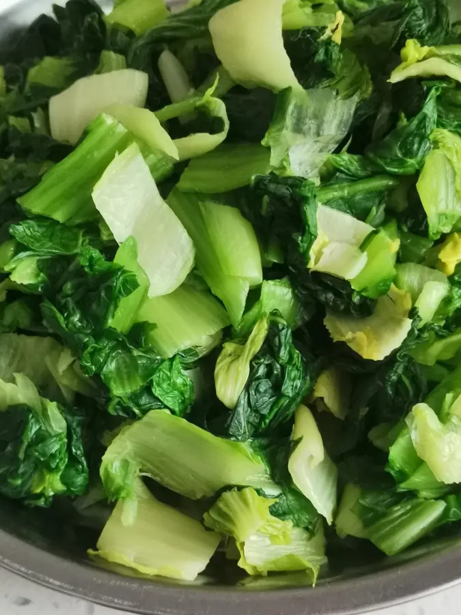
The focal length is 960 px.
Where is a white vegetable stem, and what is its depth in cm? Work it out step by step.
Pixel: (145, 221)
Edge pixels: (113, 160), (177, 285)
Size in the image = sqrt((177 - 113)**2 + (285 - 160)**2) = 140 px
Physical size ~ 5.1 cm
Distance from the camera = focal length * physical size / size in the image = 960 * 5.1 / 140 = 35.0 cm
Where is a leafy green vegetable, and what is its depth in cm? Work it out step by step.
Pixel: (164, 466)
Edge pixels: (104, 454), (264, 466)
Size in the image = sqrt((264 - 104)**2 + (466 - 454)**2) = 160 px
Physical size ~ 5.7 cm
Distance from the camera = focal length * physical size / size in the image = 960 * 5.7 / 160 = 34.2 cm
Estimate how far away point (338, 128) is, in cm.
36.9
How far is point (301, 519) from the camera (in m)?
0.359
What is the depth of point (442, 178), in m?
0.361
